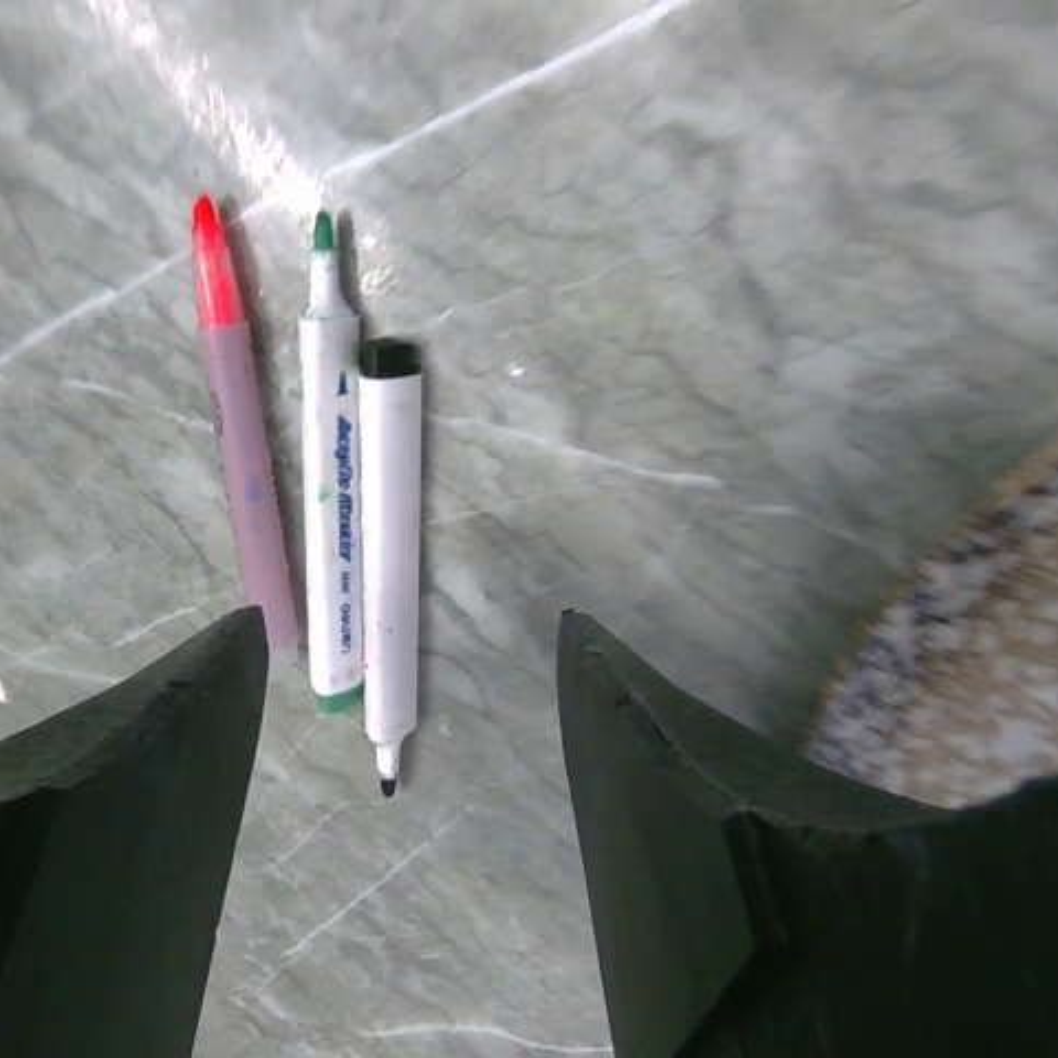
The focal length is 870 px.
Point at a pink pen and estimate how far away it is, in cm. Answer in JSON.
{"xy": [243, 441], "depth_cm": 19.1}
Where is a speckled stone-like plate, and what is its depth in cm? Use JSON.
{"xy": [973, 596], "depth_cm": 15.0}
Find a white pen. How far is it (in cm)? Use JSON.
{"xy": [331, 508], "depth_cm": 18.6}
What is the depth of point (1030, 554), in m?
0.147
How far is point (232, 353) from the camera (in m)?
0.184
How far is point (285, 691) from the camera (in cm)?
22.1
